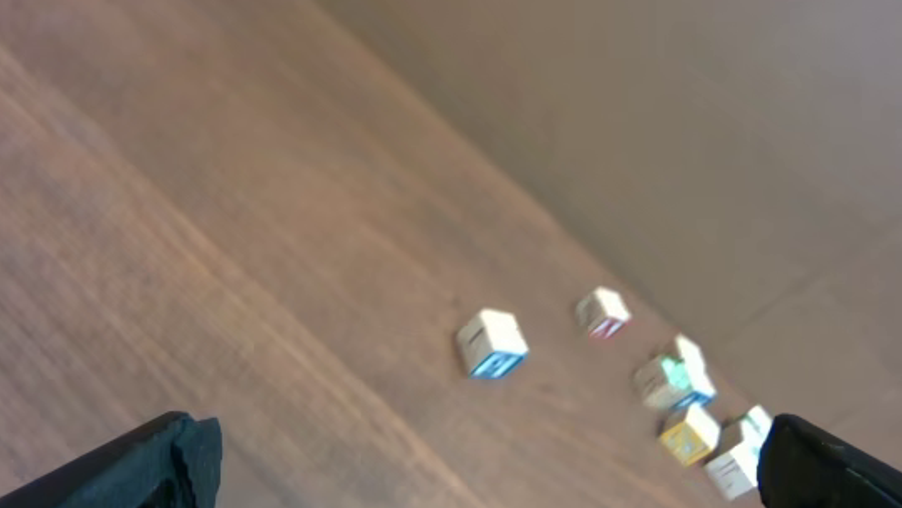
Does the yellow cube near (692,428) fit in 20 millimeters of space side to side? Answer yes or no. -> no
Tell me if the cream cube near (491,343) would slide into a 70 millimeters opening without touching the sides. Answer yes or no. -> yes
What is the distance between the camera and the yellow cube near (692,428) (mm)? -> 420
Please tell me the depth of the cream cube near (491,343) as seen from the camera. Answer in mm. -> 333
